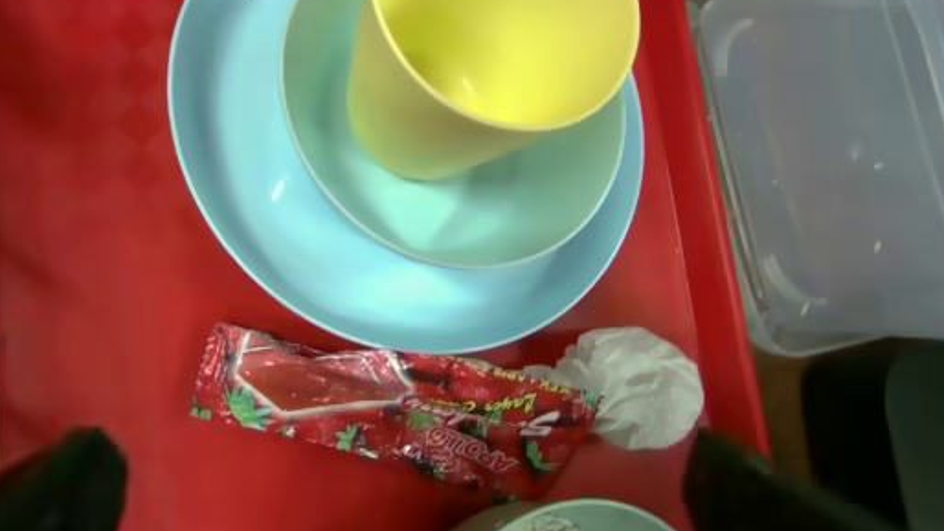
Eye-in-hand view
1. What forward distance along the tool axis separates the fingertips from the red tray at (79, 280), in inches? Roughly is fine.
4 in.
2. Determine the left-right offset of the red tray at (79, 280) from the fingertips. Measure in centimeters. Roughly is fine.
11 cm to the left.
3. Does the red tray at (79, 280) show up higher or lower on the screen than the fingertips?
Higher.
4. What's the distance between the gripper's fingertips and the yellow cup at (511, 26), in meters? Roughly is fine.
0.15 m.
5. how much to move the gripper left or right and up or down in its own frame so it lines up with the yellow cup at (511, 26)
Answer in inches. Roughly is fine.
1 in to the right; 2 in up.
